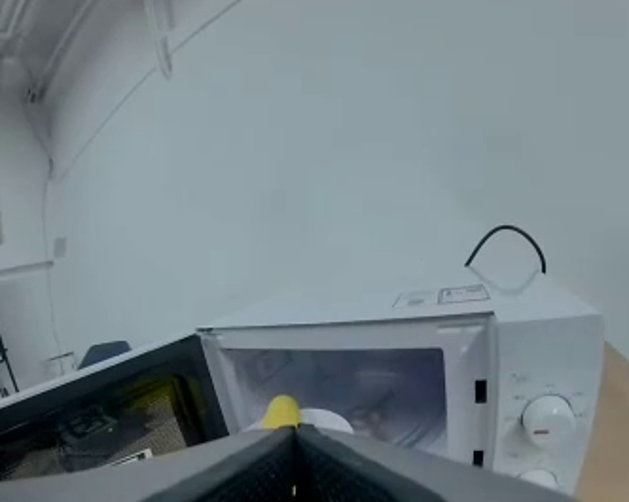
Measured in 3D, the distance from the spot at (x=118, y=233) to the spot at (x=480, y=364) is 158 centimeters.
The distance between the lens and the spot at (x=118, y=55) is 124 centimeters.
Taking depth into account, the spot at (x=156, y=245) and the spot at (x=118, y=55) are 113 centimeters apart.
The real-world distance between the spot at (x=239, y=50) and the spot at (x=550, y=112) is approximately 95 centimeters.
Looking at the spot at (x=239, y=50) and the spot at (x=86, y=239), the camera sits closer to the spot at (x=239, y=50).
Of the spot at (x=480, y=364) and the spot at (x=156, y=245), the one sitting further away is the spot at (x=156, y=245).
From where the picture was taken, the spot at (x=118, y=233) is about 129 centimeters away.
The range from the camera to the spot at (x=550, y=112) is 54 centimeters.
